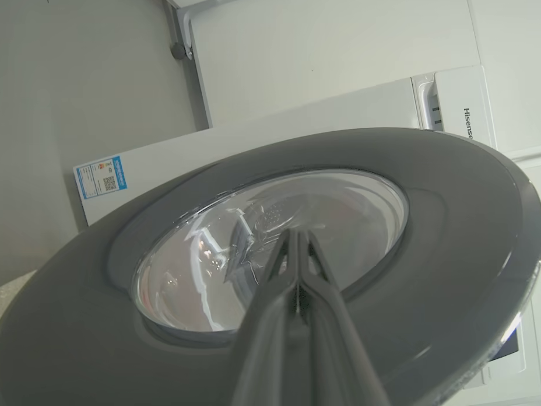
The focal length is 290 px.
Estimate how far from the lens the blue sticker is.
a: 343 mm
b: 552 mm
b
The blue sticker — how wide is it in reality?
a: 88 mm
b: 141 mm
a
